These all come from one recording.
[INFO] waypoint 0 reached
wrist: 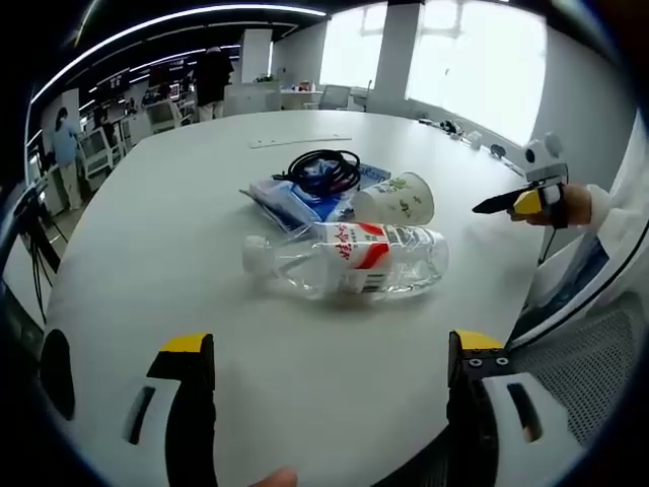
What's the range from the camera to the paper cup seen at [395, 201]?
22.2 centimetres
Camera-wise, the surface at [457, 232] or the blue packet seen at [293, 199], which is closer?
the blue packet seen at [293, 199]
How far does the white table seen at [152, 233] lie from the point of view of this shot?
20.9 centimetres
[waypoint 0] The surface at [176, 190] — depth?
29.0 centimetres
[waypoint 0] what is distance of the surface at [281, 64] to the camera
427.8 centimetres
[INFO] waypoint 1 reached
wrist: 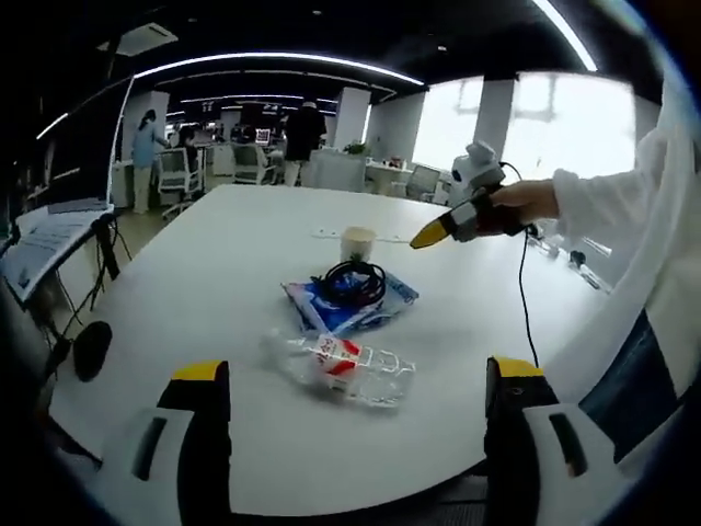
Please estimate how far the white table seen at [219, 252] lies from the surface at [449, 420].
51.9 centimetres
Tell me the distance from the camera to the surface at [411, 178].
320.2 centimetres
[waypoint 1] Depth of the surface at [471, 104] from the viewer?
271.7 centimetres
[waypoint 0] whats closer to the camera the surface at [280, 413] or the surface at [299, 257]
the surface at [280, 413]
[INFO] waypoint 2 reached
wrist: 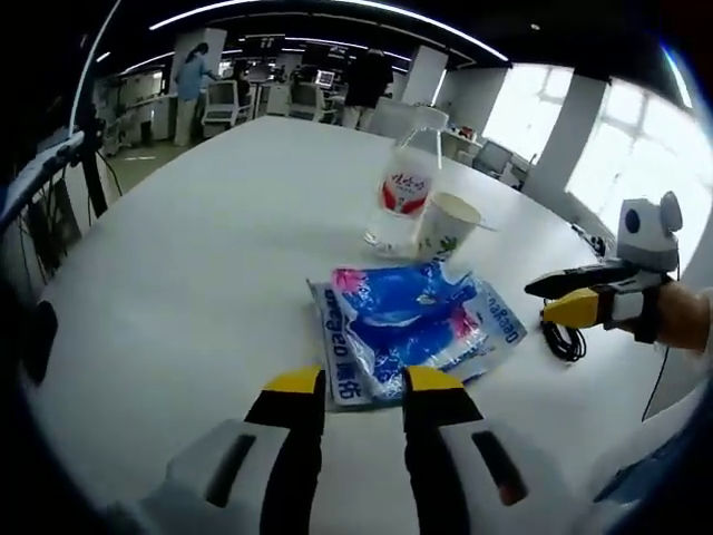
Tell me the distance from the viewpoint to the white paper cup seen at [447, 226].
24.3 centimetres
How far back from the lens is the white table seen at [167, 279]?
17.2 centimetres
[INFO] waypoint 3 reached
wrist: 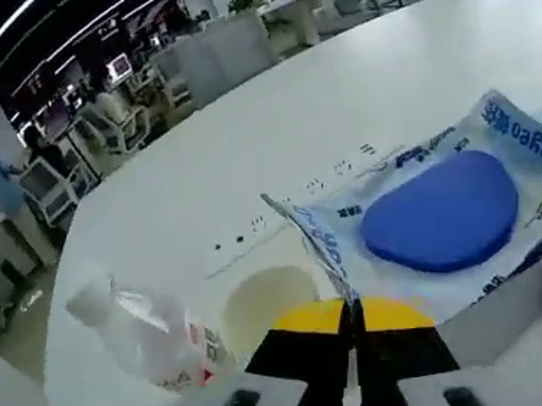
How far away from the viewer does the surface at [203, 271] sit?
36.5 centimetres
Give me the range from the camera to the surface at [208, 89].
141.2 centimetres
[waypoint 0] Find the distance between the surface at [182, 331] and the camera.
13.4 centimetres
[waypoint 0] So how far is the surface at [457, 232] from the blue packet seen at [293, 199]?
24.2 centimetres
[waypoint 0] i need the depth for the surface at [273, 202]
21.7 centimetres
